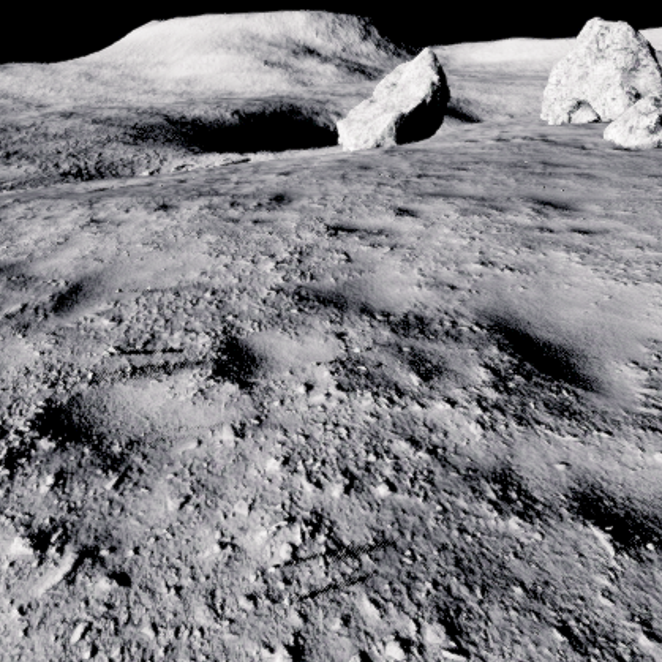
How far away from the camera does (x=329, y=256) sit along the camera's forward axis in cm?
533

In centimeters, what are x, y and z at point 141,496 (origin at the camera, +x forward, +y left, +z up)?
(238, 84, -73)

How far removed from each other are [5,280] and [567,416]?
5.55 meters

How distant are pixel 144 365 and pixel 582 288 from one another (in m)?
3.41

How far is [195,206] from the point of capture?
8216mm

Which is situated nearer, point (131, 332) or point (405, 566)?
point (405, 566)

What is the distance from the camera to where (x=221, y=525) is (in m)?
2.19

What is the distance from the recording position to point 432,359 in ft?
10.7

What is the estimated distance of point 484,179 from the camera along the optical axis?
8.66 metres

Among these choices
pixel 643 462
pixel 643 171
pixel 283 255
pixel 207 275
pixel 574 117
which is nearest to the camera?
pixel 643 462

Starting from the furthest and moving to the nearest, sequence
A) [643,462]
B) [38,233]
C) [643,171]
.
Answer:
[643,171], [38,233], [643,462]

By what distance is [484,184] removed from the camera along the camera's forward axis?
8206mm

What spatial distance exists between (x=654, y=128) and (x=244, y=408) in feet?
41.9

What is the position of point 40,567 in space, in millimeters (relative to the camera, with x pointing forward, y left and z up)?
(2079, 1109, -894)

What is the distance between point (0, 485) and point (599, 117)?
31902mm

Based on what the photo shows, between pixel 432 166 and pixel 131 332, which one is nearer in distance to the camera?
pixel 131 332

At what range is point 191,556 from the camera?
2.06 metres

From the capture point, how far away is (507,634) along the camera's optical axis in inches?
66.5

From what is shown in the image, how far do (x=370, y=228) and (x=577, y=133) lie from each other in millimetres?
12683

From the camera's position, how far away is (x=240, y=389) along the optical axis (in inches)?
123

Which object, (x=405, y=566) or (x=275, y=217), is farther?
(x=275, y=217)

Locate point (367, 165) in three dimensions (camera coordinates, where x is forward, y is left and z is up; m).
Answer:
(12.03, -0.91, 4.10)

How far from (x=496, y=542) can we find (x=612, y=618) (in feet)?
1.39
